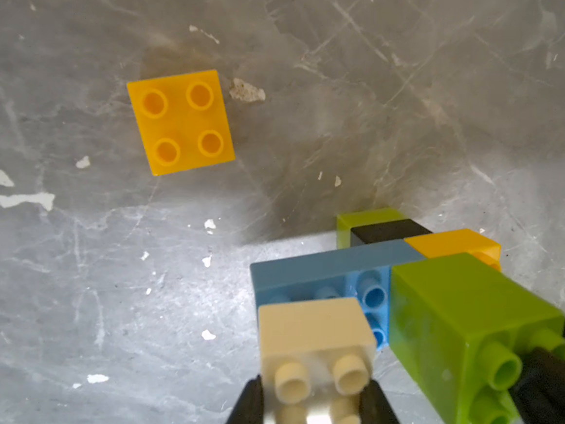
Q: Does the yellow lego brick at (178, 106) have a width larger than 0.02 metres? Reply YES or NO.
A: YES
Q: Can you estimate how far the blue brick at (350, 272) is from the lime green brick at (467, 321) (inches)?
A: 1.5 inches
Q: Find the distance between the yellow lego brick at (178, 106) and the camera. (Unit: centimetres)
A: 11.9 centimetres
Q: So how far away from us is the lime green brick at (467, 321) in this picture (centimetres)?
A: 8.7 centimetres
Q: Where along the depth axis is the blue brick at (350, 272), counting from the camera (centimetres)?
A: 11.4 centimetres
